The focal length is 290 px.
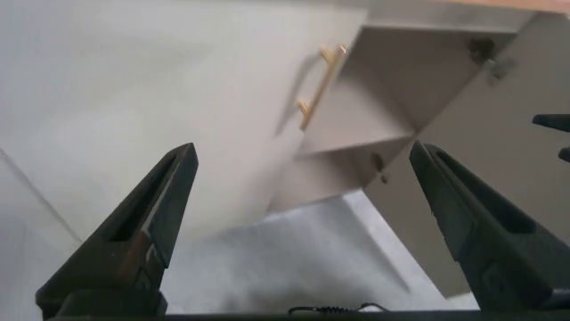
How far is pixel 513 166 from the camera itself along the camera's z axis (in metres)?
0.577

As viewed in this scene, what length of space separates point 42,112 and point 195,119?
0.139 m

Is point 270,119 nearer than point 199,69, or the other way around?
point 199,69

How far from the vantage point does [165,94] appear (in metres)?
0.286

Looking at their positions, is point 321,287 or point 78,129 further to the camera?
point 321,287

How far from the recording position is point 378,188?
0.906m

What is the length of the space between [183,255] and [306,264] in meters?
0.363

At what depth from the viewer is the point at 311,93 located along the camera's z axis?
38.6 cm

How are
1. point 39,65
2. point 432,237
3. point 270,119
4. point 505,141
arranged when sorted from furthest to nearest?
point 432,237 → point 505,141 → point 270,119 → point 39,65

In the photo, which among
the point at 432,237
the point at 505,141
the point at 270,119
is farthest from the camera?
the point at 432,237

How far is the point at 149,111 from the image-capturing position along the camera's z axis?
0.296 m

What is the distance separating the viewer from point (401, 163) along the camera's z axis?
80.6 centimetres

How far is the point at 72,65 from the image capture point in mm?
222

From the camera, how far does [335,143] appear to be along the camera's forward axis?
0.648 metres

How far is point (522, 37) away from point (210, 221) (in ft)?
2.352

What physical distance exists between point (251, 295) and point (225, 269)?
100 mm

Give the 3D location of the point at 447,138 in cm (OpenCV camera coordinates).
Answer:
(38.5, -6.0, 67.5)

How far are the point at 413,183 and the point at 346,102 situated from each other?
0.960 ft

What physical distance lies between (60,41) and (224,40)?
0.401 ft

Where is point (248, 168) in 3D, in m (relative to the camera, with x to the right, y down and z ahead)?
(-0.061, 0.007, 0.502)

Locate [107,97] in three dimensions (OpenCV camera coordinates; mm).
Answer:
(-161, -60, 261)

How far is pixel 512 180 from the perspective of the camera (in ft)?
1.920

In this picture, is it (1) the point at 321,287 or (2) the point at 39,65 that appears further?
(1) the point at 321,287
